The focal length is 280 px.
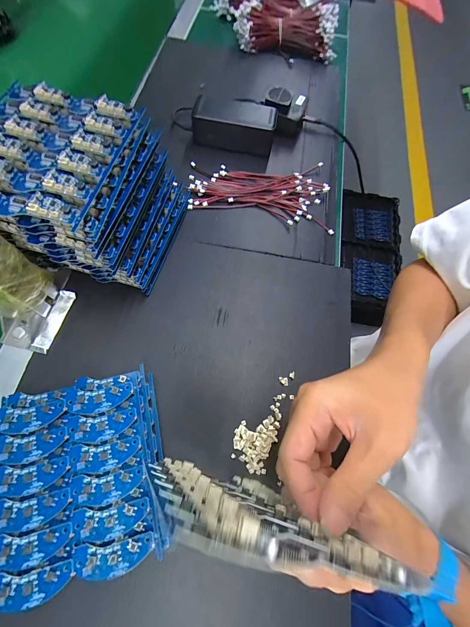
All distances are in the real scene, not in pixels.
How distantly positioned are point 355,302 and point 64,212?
971 mm

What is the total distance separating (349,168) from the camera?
3.473 feet

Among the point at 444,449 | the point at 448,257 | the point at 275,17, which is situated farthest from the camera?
the point at 275,17

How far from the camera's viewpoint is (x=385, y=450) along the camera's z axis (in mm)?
162

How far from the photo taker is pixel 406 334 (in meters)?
0.22

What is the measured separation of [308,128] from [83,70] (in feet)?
2.91

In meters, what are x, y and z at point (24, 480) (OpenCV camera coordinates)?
(-0.187, 0.149, 0.246)

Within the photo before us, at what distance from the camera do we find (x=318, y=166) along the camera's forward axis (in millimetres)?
443

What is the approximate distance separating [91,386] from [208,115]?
1.325 ft

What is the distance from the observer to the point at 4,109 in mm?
266

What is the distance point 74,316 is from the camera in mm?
334

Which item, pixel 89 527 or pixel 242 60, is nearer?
pixel 89 527

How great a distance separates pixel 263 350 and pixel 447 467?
0.24 m

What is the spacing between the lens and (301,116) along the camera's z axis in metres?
0.45

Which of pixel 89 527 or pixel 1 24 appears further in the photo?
pixel 1 24

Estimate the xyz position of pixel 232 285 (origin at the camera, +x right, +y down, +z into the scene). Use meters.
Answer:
(-0.004, -0.036, 0.364)

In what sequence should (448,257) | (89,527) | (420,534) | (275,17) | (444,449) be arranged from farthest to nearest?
(275,17) > (444,449) > (448,257) > (89,527) > (420,534)

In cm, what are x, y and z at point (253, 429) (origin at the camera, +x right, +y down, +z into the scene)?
(2.0, 12.4, 29.7)

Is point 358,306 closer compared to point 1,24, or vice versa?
point 1,24

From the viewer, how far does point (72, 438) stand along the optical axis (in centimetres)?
26.2

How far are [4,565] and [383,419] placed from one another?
0.31 meters

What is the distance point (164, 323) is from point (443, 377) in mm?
324

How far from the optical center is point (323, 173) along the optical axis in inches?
17.40
